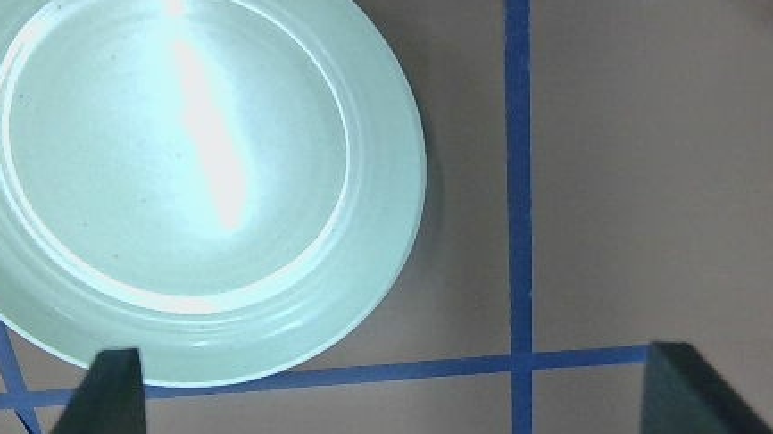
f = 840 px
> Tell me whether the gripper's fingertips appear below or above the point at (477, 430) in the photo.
above
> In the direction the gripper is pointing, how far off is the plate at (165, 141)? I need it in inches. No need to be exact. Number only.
7
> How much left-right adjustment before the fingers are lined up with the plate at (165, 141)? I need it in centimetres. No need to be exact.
left by 8
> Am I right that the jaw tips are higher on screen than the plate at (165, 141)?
no
